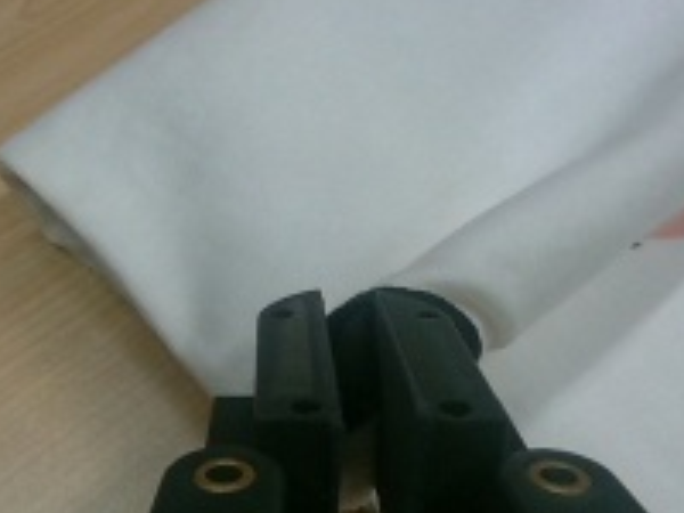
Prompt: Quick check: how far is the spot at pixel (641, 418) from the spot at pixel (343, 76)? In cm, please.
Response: 9.3 centimetres

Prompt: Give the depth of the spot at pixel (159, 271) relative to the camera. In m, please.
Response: 0.134 metres

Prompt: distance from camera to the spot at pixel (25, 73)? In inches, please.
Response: 8.0 inches

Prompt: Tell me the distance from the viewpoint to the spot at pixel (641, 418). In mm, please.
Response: 137 millimetres

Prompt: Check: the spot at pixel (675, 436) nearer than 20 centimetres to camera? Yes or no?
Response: Yes

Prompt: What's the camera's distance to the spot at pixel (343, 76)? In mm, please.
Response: 168 millimetres

